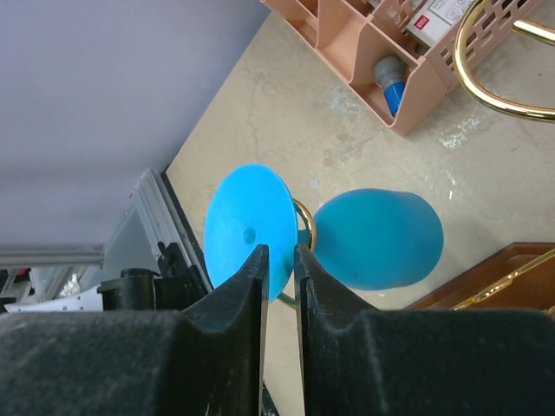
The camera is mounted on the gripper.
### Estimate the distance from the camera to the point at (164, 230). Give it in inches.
27.6

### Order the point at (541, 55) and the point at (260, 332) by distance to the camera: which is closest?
point at (260, 332)

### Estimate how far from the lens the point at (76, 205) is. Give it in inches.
28.9

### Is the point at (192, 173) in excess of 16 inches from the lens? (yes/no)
yes

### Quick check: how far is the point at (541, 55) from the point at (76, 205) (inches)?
32.3

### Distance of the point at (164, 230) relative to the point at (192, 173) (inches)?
5.3

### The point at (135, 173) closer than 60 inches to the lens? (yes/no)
yes

